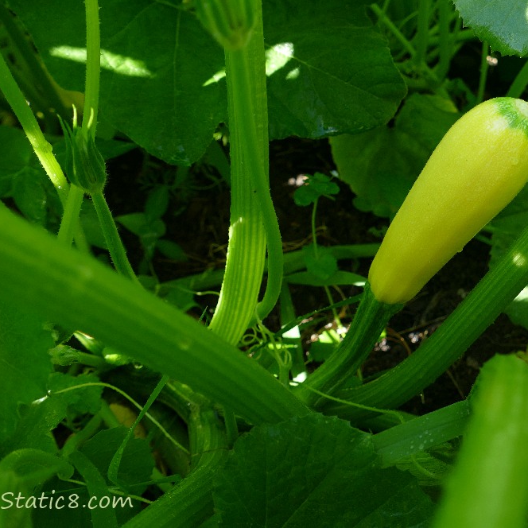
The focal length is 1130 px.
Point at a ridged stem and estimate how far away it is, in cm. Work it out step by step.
Location: (349, 347)
Edges: (308, 404), (383, 303)
Apparent size = √((383 - 308)² + (404 - 303)²) = 126 px
Actual size ≈ 7.0 cm
Depth = focal length · actual size / apparent size = 1130 · 7.0 / 126 = 62.8 cm
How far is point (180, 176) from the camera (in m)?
0.827
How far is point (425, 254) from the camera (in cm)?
61.4
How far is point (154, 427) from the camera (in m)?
0.701
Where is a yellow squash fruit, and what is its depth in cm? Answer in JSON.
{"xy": [458, 194], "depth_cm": 60.2}
